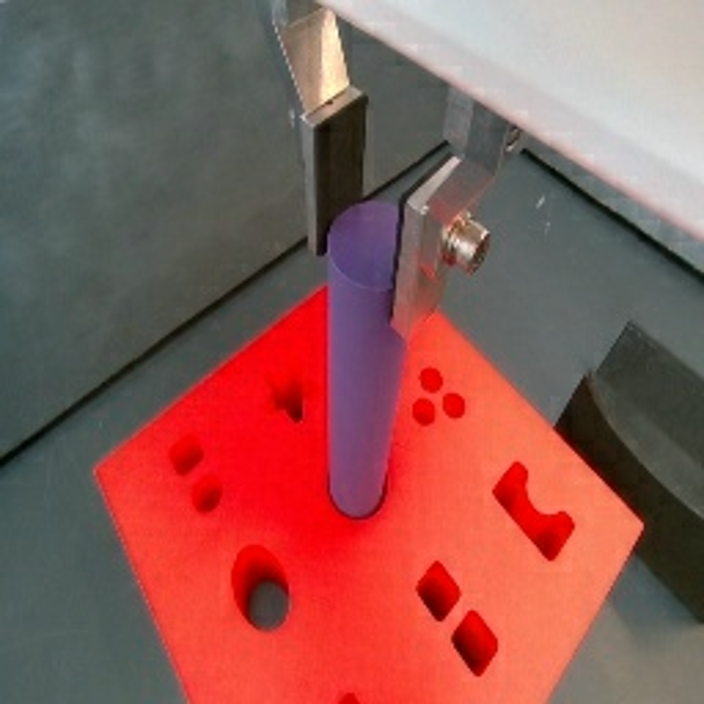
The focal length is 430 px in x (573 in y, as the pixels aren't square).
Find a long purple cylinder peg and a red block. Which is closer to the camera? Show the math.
Long purple cylinder peg: at (364, 356), depth: about 15.7 cm
Red block: at (493, 548), depth: about 23.6 cm
Comparison: 15.7 < 23.6
Closer to the camera: long purple cylinder peg
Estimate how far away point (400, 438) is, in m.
0.267
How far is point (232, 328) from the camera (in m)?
0.371
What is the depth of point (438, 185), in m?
0.114
